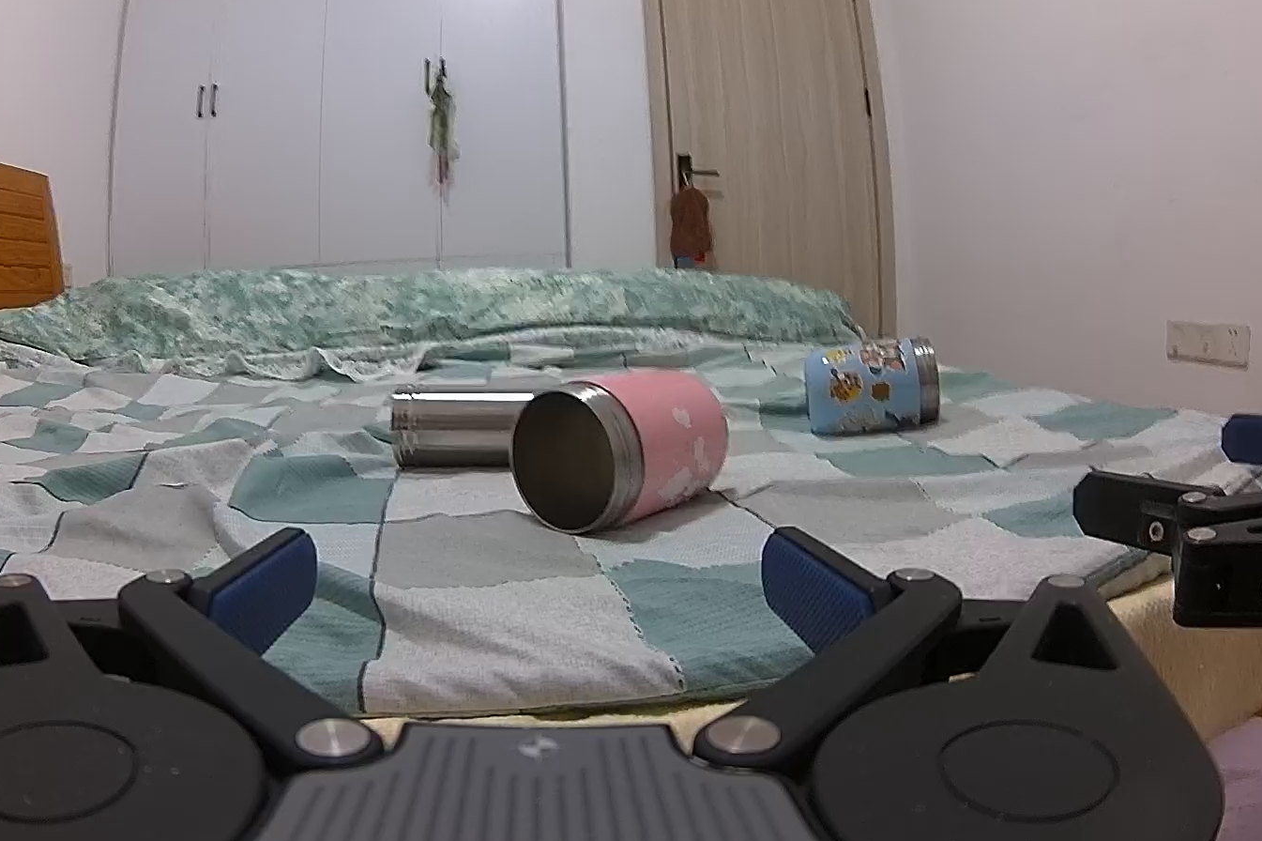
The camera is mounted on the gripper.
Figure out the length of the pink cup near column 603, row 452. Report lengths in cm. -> 13 cm
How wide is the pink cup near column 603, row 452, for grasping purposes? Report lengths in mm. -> 76 mm
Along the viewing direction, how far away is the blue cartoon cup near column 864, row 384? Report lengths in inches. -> 22 in
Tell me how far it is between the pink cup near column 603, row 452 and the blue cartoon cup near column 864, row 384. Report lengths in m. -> 0.32 m
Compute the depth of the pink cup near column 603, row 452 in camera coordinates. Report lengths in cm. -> 34 cm
